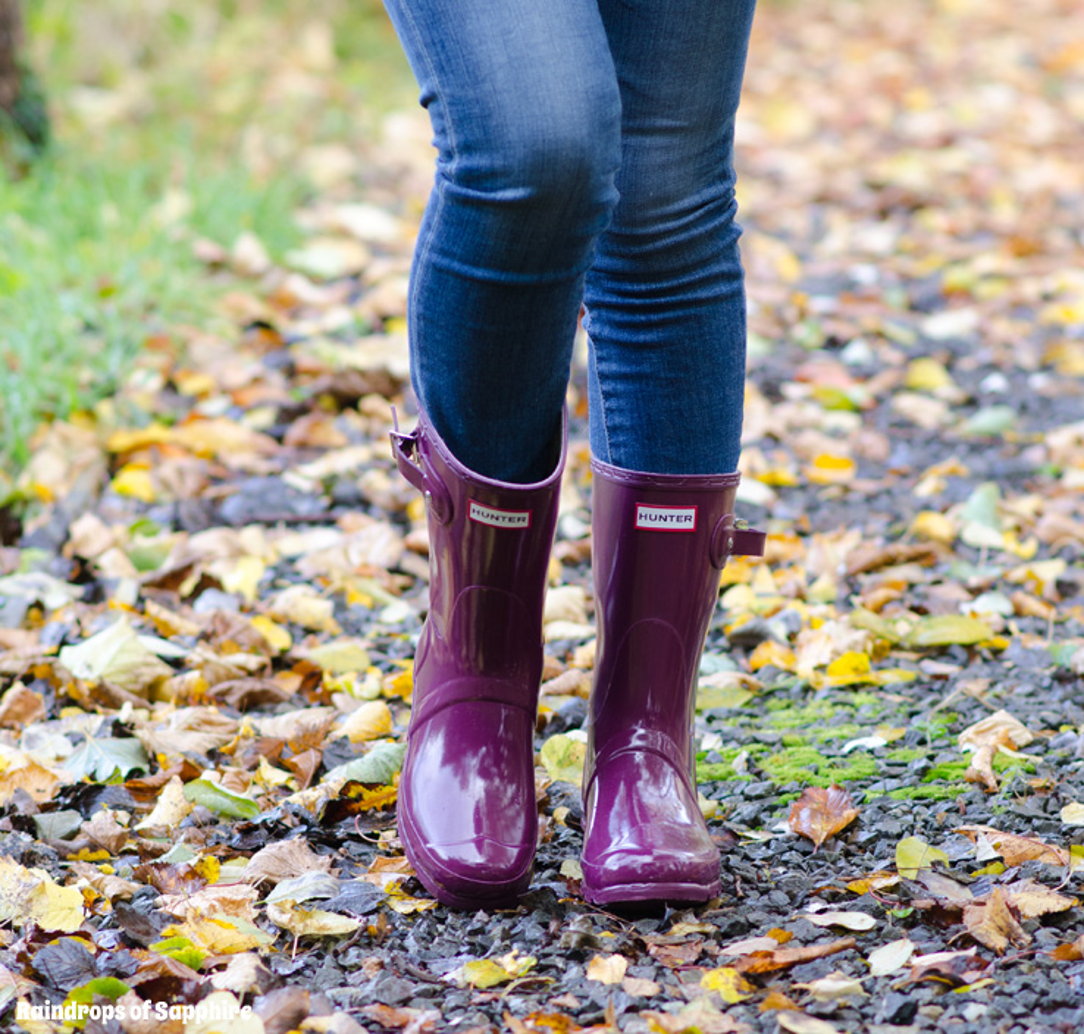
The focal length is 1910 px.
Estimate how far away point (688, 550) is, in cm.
140.7
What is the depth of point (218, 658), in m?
1.773
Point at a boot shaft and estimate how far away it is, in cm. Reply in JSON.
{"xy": [657, 601], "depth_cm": 140.9}
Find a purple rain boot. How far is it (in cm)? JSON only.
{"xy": [476, 676], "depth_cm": 140.4}
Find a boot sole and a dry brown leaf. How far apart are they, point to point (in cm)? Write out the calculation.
Boot sole: at (652, 892), depth ≈ 134.6 cm
Dry brown leaf: at (790, 956), depth ≈ 129.2 cm
Difference across the image ≈ 9.6 cm
Depth difference = 134.6 - 129.2 = 5.4 cm
Distance = sqrt(difference across the image^2 + depth difference^2) = sqrt(9.6^2 + 5.4^2) = 11.0 cm
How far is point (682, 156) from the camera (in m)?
1.332
